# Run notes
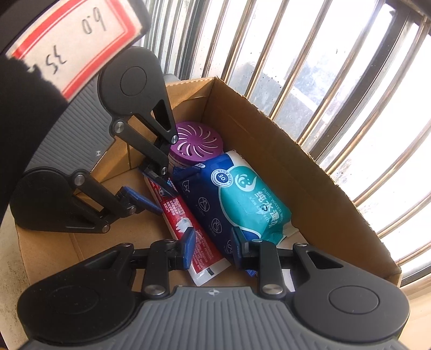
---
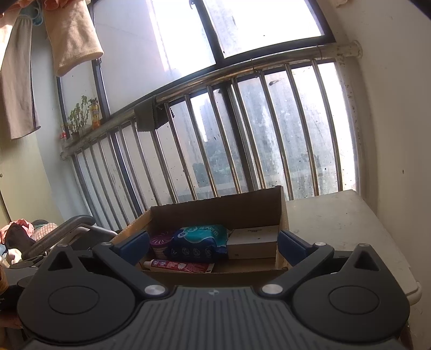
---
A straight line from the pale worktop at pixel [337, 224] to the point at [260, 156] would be 24 in long.
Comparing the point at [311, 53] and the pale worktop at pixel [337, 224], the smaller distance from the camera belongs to the pale worktop at pixel [337, 224].
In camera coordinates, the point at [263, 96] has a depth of 33 in.
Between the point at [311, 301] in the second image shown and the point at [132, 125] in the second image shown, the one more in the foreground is the point at [311, 301] in the second image shown.
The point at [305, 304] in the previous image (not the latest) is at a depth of 2 in.
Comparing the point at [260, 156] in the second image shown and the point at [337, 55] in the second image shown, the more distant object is the point at [260, 156] in the second image shown.
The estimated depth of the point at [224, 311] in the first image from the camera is 2 in.
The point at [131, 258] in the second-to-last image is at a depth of 3 in.
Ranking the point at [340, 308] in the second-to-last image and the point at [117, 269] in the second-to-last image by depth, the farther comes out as the point at [117, 269] in the second-to-last image.
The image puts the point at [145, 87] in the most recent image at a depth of 41 in.
